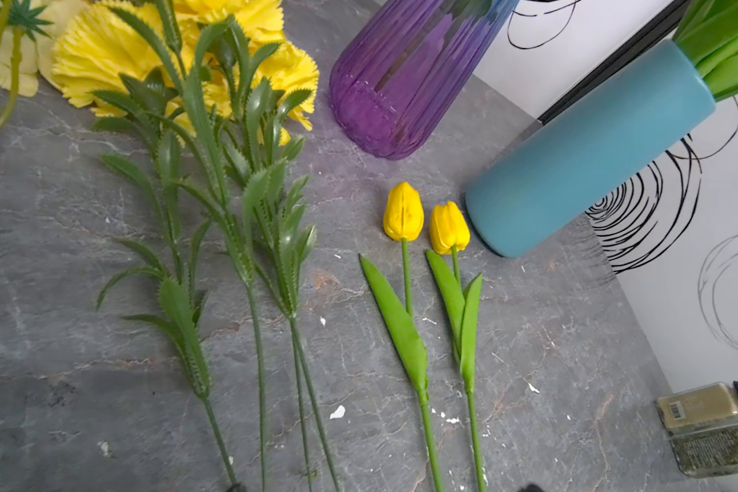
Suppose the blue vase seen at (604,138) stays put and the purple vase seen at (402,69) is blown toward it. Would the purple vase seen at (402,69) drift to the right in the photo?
yes
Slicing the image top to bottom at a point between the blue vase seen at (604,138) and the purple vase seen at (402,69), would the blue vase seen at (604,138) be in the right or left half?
right
